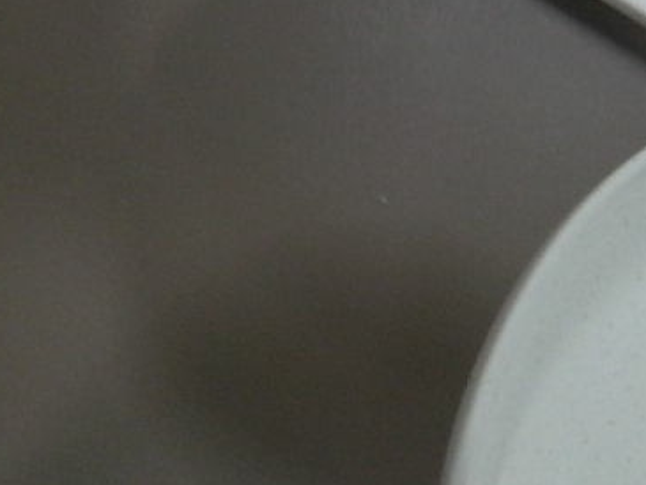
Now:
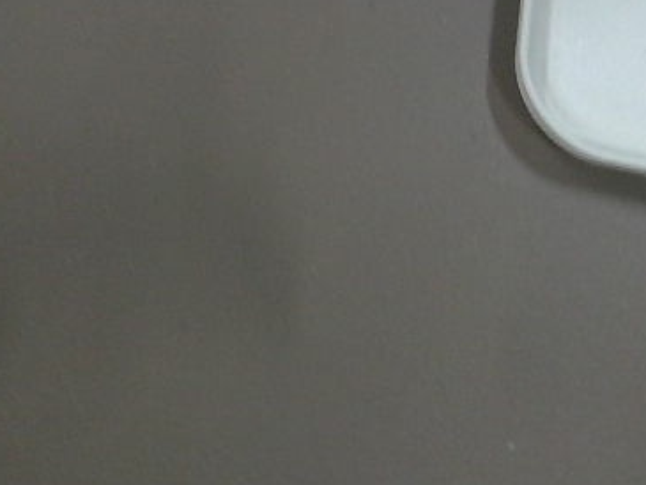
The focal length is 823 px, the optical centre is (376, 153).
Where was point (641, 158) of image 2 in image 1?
out of view
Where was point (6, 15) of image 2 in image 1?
out of view
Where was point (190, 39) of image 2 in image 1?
out of view
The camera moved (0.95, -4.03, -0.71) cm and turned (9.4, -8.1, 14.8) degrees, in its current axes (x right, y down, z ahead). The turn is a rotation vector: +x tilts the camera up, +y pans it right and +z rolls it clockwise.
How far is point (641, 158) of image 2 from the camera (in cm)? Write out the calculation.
Same point in image 1: out of view, so can't triangulate
Depth by eye ≈ 30.0 cm
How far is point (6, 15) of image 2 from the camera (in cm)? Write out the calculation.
Same point in image 1: out of view, so can't triangulate
Depth by eye ≈ 26.4 cm
